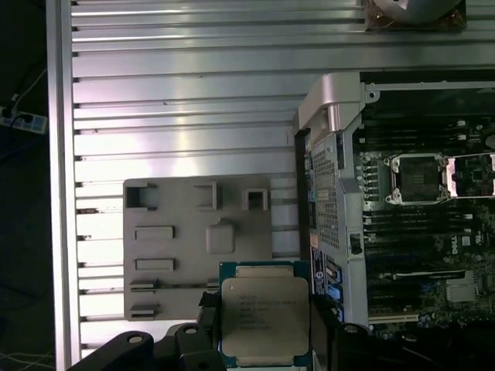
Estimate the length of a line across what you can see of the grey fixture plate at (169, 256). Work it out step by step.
Real span ≈ 22.1 cm
Opposite edges: (123, 249), (273, 246)
Span in the image = sqrt((273 - 123)^2 + (249 - 246)^2) = 150 px
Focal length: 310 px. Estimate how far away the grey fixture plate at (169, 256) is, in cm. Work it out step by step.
Depth = focal length * real span / span in the image = 310 * 22.1 / 150 = 45.7 cm
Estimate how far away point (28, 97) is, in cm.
127.2
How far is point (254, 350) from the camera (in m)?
0.143
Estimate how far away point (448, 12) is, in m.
0.468
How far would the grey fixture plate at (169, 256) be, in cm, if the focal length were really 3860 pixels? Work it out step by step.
Depth = focal length * real span / span in the image = 3860 * 22.1 / 150 = 568.7 cm
